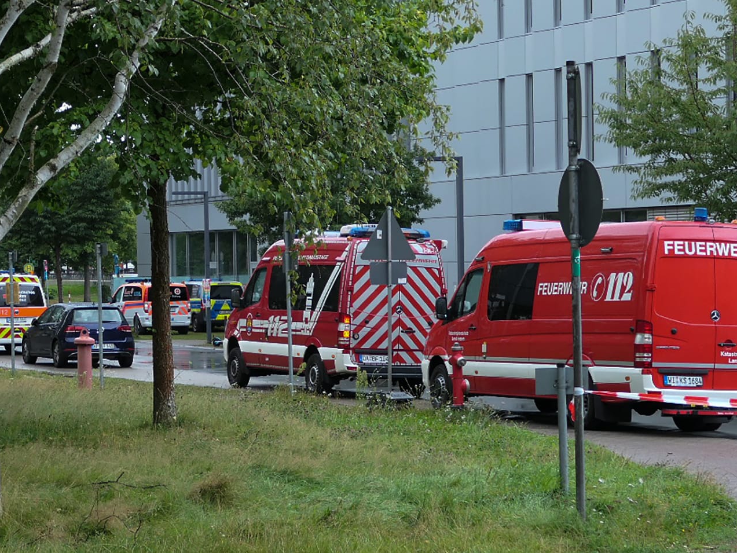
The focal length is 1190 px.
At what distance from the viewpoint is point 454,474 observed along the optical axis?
9.74 m

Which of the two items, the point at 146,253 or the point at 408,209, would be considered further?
the point at 146,253

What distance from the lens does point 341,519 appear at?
7904mm

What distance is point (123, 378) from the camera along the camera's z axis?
24.6 metres

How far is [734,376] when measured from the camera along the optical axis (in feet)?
47.0

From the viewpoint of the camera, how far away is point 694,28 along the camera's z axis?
75.2 ft

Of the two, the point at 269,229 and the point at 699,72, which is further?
the point at 269,229

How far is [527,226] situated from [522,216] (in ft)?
64.6

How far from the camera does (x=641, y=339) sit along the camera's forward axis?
46.2 feet

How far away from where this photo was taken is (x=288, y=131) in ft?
34.5

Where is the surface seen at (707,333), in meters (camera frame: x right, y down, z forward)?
(4.02, 0.68, 14.19)

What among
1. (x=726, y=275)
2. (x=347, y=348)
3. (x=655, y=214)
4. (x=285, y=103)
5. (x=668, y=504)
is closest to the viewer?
(x=668, y=504)

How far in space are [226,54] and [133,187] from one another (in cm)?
186

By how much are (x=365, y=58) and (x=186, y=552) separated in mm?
5224

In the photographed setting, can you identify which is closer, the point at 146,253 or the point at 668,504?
the point at 668,504

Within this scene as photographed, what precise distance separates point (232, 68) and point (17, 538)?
567cm

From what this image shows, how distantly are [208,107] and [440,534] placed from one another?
6361mm

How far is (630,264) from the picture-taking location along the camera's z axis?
14.3 metres

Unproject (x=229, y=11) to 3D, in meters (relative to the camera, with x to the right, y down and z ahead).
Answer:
(-1.28, -2.44, 10.90)

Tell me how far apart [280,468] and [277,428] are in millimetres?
2709

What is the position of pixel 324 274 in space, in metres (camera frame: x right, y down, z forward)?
(-0.73, -0.04, 19.61)

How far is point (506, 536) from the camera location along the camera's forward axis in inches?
302

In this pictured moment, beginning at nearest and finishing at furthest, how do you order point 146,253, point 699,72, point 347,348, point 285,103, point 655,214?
point 285,103 → point 347,348 → point 699,72 → point 655,214 → point 146,253
